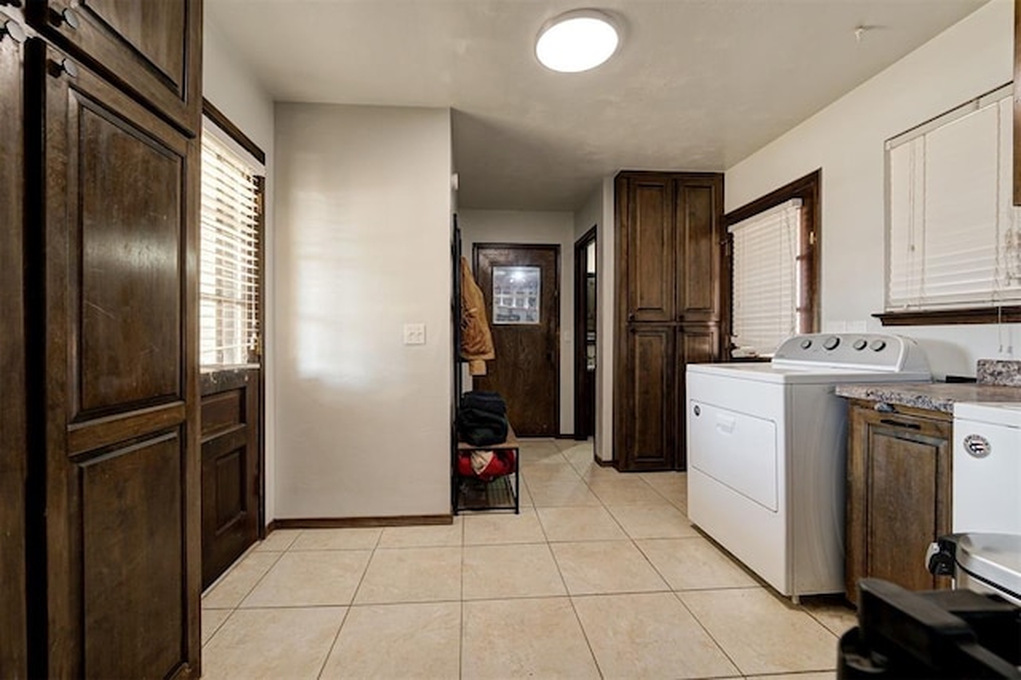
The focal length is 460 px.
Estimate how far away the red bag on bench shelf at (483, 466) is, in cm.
290.2
